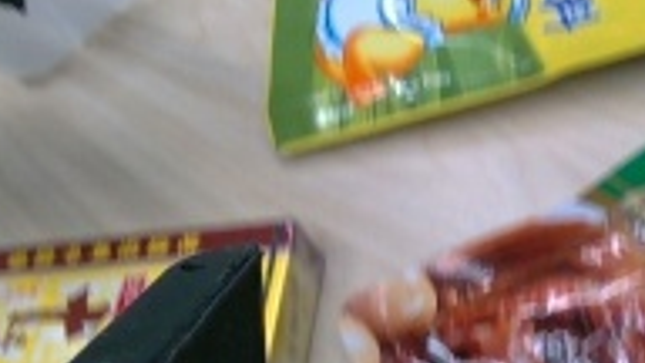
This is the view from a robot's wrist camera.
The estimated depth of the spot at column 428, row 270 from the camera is 21 cm.
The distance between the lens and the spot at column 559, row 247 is 20 cm.
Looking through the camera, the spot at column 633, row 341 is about 17 cm away.
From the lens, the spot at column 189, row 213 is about 28 cm away.
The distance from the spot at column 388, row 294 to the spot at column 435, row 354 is 3 cm.
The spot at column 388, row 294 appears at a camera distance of 21 cm.
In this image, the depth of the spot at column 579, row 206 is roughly 21 cm.
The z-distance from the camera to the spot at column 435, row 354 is 19 cm.
